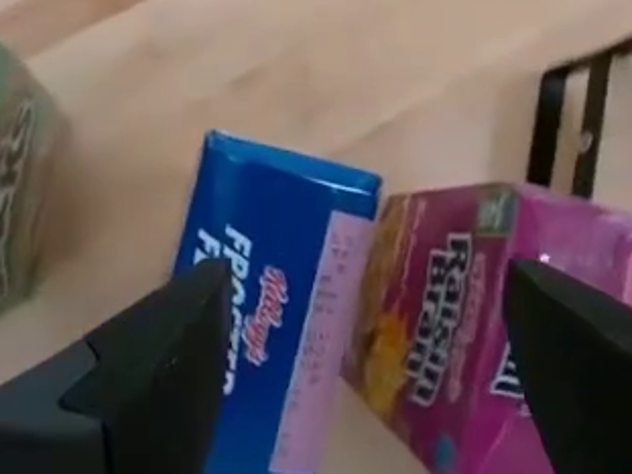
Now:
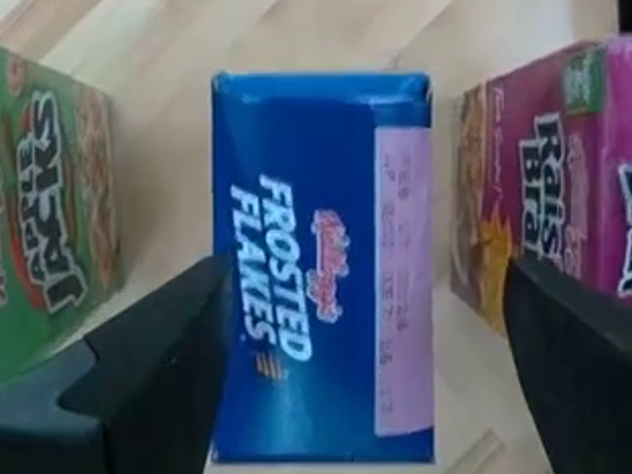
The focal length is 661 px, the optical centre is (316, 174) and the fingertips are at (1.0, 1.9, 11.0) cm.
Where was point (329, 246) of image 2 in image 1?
[270, 299]
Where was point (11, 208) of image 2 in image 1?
out of view
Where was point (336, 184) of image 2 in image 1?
[288, 247]
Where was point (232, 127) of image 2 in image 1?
[216, 179]
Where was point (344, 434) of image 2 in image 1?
[241, 467]
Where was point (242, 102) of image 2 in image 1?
[228, 160]
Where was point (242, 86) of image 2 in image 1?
[230, 147]
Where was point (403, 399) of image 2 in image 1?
[298, 446]
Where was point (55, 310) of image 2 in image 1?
out of view
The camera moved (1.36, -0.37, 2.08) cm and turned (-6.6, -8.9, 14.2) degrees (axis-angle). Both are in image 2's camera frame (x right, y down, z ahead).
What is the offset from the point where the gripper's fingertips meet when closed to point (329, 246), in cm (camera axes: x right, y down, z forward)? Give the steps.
Same point in image 1: (270, 299)
Lens distortion: small
Corrected for the turn = (270, 299) rotated by (6.6, 8.9, -14.2) degrees = (394, 217)
Disparity in x = 394 - 329 = 65 px
Pixels from centre = 394 - 316 = 78 px
Depth = (focal length · move right - pixels from centre · move ahead) / disparity = (661 · 1.36 - 78 · 2.08) / 65 = (898.96 - 162.24) / 65 = 736.72 / 65 = 11.3 cm
Right of the camera = (x - centre x) · depth / focal length = (329 - 316) · 11.3 / 661 = 0.2 cm
Down from the camera = (y - centre y) · depth / focal length = (246 - 174) · 11.3 / 661 = 1.2 cm
Offset = (right, down, depth) - fingertips = (0.2, 1.2, 11.3) - (1.0, 1.9, 11.0) = (-0.8, -0.7, 0.3) cm
Between the fingers? maybe
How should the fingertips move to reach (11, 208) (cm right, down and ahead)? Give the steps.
Same point in image 1: out of view, so can't triangulate
Depth by eye ≈ 14.3 cm
Right of the camera = (x - centre x) · depth / focal length = (11 - 316) · 14.3 / 661 = -6.6 cm
Down from the camera = (y - centre y) · depth / focal length = (208 - 174) · 14.3 / 661 = 0.7 cm
Offset = (right, down, depth) - fingertips = (-6.6, 0.7, 14.3) - (1.0, 1.9, 11.0) = (-7.6, -1.2, 3.3) cm
Between the fingers? no
